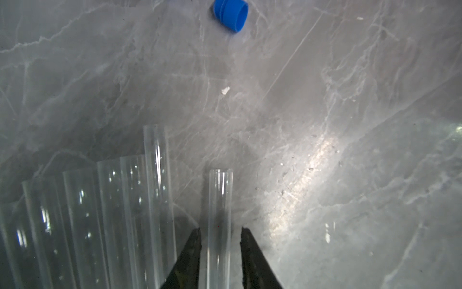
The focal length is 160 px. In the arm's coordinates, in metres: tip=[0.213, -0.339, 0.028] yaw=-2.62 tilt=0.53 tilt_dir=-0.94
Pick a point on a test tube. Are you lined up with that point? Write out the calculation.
Test tube: at (219, 200)
Where the gripper would land: (227, 224)
Error right in the picture ≈ -0.006 m
Error up in the picture ≈ 0.015 m
Picture right, in the arm's axes = (cos(yaw), sin(yaw)) = (cos(-2.62), sin(-2.62)) = (-0.867, -0.498)
Picture up, in the arm's axes = (-sin(yaw), cos(yaw)) = (0.498, -0.867)
Move = error right × picture right + error up × picture up = -0.006 × (-0.867, -0.498) + 0.015 × (0.498, -0.867) = (0.013, -0.010) m
Goal = tip + move = (0.213, -0.339) + (0.013, -0.010) = (0.226, -0.349) m
Length of the move = √(0.013² + (-0.010)²) = 0.016 m
Lined up (within 0.02 m)? 0.016 < 0.02, so yes
